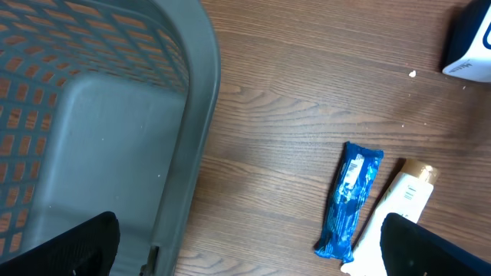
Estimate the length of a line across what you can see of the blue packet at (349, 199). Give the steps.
Real size ≈ 17.9 cm
Endpoints: (333, 257), (365, 148)
Apparent size = √((365 - 333)² + (257 - 148)²) = 114 px
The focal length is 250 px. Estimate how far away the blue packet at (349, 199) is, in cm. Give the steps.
Depth = focal length × real size / apparent size = 250 × 17.9 / 114 = 39.3 cm
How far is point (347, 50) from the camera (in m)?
0.41
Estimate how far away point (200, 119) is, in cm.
13.1
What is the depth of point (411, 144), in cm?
41.3
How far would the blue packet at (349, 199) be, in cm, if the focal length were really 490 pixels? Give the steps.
Depth = focal length × real size / apparent size = 490 × 17.9 / 114 = 76.9 cm
